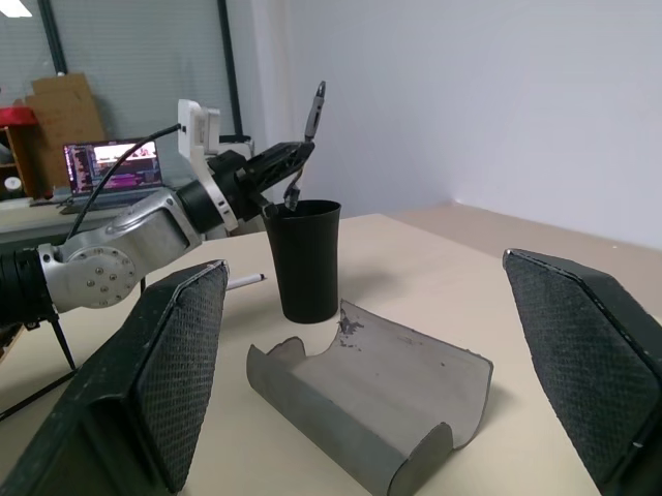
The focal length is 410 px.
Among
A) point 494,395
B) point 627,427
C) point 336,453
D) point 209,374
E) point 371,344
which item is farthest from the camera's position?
point 371,344

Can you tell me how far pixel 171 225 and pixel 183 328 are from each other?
307 millimetres

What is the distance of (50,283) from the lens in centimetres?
31.3

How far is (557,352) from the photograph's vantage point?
0.257 feet

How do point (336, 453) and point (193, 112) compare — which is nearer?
point (336, 453)

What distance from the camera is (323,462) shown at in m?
0.253

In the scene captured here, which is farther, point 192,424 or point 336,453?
point 336,453

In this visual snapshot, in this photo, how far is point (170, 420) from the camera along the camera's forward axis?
6.6cm

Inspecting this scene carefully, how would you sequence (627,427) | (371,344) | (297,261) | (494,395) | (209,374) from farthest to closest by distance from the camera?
(297,261)
(371,344)
(494,395)
(209,374)
(627,427)

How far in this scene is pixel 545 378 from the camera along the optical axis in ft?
0.272

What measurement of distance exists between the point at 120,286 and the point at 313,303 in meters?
0.182

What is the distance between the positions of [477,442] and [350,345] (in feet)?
0.447

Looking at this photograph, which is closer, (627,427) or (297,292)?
(627,427)

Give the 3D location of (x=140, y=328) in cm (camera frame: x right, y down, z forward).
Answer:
(-3.1, 1.4, 6.6)

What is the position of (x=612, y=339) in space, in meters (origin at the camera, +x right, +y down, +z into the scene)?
(0.045, 0.015, 0.064)

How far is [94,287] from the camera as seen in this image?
0.330m

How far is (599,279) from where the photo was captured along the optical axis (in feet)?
0.239

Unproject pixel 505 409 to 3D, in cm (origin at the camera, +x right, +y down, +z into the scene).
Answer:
(12.4, 11.7, 28.5)

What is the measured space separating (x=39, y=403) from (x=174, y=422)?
1.150ft

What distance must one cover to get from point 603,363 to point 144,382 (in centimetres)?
7.2

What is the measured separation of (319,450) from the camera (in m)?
0.264

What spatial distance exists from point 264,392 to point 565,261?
273 millimetres

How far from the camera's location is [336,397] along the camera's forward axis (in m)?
0.307
